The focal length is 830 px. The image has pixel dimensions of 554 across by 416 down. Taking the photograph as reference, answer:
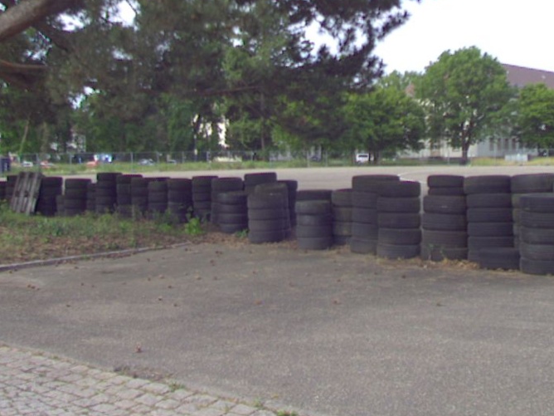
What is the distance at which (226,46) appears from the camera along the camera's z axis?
33.7 ft

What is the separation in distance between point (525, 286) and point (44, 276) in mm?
6017

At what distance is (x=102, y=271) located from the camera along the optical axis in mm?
11251

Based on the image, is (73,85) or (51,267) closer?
(51,267)

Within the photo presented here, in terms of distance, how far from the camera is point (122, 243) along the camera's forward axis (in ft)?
44.2

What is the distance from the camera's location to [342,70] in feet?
56.0

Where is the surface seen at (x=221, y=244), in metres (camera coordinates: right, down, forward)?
(-0.98, 0.61, 14.66)

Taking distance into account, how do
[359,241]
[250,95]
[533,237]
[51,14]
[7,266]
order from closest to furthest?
1. [533,237]
2. [7,266]
3. [359,241]
4. [51,14]
5. [250,95]

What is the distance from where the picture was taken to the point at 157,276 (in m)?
10.8

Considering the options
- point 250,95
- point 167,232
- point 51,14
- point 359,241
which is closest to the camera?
point 359,241

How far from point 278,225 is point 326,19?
3.97 metres

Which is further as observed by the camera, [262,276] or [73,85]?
[73,85]

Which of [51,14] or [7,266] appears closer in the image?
[7,266]

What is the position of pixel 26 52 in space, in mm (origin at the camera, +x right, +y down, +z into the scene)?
(-5441, -3293, 17990)

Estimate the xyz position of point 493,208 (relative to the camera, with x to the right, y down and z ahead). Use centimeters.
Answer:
(287, 0, 1092)

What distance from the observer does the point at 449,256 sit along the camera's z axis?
37.1 ft

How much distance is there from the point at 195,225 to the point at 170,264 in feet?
19.1

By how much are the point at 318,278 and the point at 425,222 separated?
7.81 feet

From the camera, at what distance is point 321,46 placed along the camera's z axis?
1701cm

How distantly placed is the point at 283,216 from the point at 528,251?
5.34 metres

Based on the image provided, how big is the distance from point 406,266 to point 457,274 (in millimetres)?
1097

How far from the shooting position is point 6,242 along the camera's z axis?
1254 cm

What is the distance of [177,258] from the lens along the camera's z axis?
1261cm
